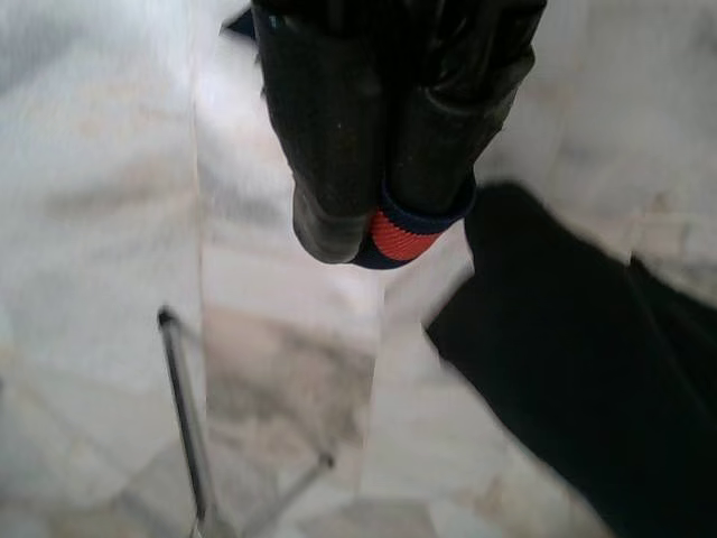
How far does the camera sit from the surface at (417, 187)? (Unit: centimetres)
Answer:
6.7 cm
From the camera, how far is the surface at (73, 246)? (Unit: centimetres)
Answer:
67.9 cm
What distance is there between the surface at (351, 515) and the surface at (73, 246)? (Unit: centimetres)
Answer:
73.5 cm
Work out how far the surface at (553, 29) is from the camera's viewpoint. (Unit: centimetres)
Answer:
57.8 cm
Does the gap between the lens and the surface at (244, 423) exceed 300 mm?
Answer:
yep
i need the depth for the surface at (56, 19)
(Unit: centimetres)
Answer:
56.0 cm
